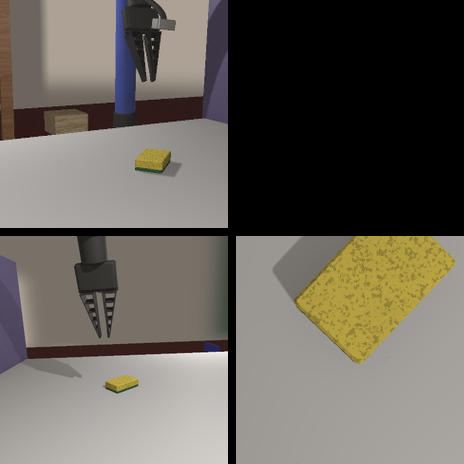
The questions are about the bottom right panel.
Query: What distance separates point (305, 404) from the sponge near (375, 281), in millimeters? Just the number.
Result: 101
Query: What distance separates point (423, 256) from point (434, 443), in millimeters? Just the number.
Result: 135
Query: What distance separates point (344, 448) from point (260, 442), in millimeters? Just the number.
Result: 62
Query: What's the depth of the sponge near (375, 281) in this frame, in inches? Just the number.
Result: 10.9
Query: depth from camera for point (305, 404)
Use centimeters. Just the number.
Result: 30.2
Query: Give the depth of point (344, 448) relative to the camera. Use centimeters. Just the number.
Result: 30.4
